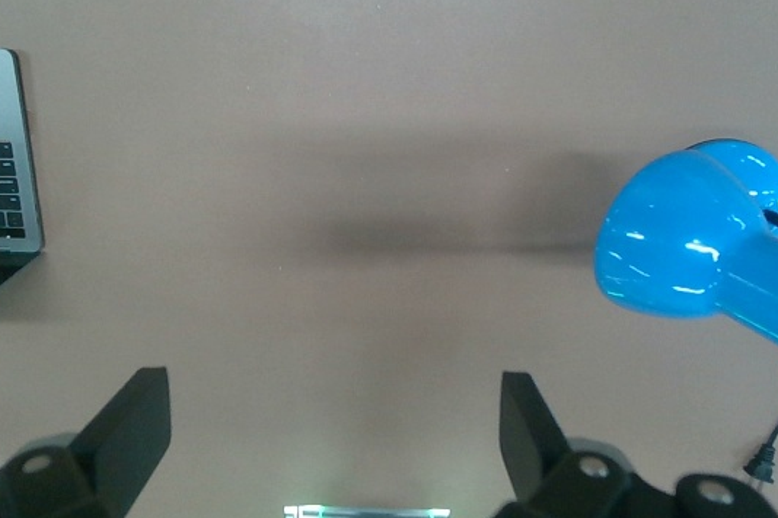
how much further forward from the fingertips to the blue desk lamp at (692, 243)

0.160 meters

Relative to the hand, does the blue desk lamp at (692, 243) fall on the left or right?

Right

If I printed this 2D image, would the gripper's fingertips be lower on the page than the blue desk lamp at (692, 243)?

Yes

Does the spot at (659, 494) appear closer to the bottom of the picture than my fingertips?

Yes

